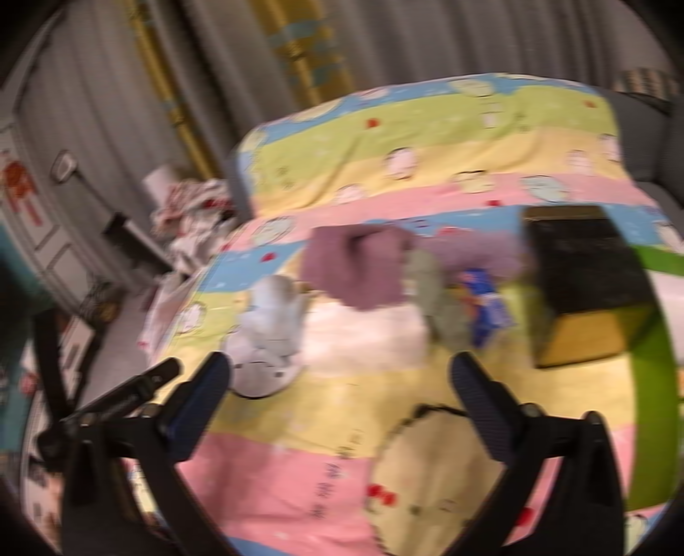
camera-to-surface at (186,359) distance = 35 centimetres
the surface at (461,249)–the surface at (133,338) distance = 183 centimetres
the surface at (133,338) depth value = 126 centimetres
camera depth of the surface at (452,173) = 47 centimetres
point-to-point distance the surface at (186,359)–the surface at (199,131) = 97 centimetres
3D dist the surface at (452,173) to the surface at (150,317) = 88 centimetres
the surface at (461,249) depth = 23 centimetres
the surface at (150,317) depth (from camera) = 62 centimetres
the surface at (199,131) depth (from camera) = 85 centimetres
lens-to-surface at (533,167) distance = 40 centimetres
